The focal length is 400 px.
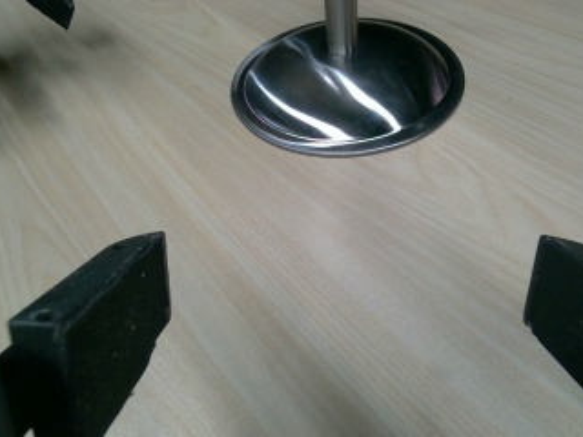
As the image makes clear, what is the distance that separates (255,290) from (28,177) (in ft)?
0.544

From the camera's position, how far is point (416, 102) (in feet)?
0.746

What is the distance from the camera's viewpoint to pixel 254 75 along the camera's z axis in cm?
26.4

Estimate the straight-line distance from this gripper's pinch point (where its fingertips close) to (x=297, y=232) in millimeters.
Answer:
79

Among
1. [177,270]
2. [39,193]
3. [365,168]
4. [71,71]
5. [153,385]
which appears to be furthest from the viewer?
[71,71]

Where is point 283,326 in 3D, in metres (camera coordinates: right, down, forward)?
(-0.003, 0.044, 0.162)

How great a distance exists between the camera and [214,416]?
0.146m

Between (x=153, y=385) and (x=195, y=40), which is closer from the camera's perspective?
(x=153, y=385)

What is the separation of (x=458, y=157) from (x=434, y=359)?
0.108 m

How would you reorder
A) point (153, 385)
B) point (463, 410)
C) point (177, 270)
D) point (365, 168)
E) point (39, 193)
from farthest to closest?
point (39, 193) → point (365, 168) → point (177, 270) → point (153, 385) → point (463, 410)

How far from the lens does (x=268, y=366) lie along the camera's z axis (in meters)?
0.154

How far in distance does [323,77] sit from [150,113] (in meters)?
0.115

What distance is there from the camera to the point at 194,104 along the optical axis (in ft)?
0.861

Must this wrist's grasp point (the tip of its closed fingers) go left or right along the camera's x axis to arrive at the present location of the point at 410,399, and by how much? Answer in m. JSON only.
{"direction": "right", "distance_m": 0.029}

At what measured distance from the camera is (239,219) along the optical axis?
7.86 inches

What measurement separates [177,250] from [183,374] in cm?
6.0

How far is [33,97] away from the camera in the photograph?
295mm

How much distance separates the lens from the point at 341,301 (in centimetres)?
16.6

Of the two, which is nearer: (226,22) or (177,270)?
(177,270)

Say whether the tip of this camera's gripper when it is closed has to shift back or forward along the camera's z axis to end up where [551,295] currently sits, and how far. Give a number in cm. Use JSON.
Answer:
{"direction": "back", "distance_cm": 2.9}

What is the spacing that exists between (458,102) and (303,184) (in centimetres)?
10.7

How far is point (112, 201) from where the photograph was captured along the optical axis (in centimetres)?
22.0

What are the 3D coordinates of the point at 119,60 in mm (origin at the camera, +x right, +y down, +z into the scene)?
(-132, -122, 309)

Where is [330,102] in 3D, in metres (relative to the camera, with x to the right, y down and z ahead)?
(0.024, -0.069, 0.236)

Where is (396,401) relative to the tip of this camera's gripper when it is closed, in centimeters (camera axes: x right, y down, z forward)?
(2.4, 5.9, 2.8)

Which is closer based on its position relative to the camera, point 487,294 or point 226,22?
point 487,294

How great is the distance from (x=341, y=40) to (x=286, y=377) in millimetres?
187
